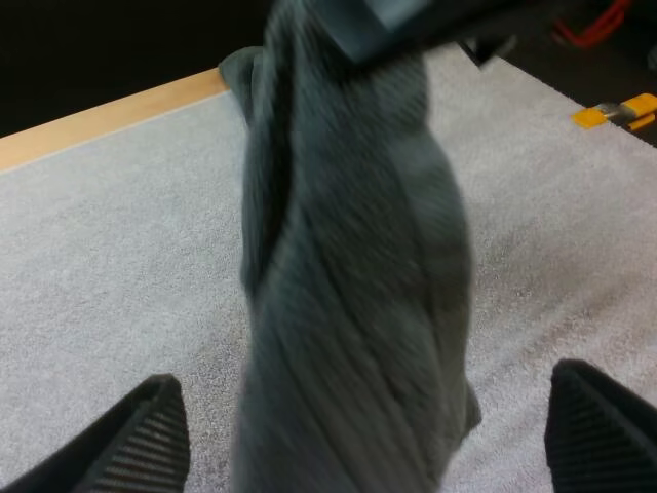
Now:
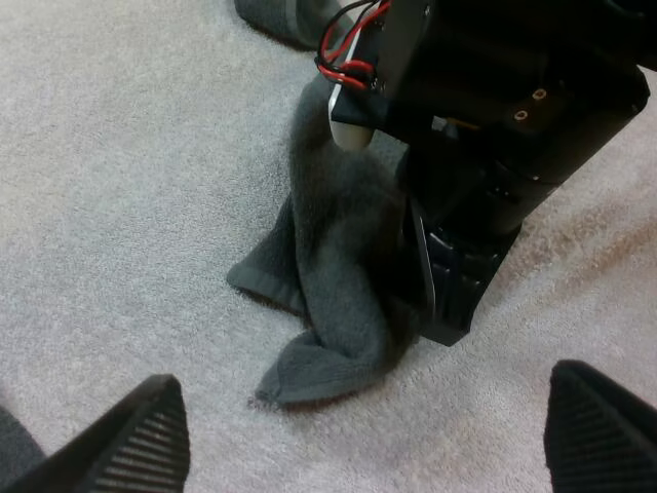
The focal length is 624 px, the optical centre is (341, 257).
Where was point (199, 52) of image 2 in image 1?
[235, 214]
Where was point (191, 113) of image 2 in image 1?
[229, 270]
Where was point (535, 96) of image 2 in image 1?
moved
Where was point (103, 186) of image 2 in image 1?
[150, 346]
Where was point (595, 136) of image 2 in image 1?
moved
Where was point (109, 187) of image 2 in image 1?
[156, 347]
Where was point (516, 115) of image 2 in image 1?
moved
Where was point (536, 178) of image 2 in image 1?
moved
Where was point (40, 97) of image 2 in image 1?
[93, 266]
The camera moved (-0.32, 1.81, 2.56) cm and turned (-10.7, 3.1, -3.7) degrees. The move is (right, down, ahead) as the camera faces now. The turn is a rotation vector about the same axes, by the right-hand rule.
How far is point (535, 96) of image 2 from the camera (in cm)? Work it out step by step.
Same point in image 1: it moved, so can't triangulate
Estimated depth ≈ 23.7 cm
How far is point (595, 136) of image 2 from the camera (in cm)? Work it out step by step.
Same point in image 1: it moved, so can't triangulate
Estimated depth ≈ 25.0 cm
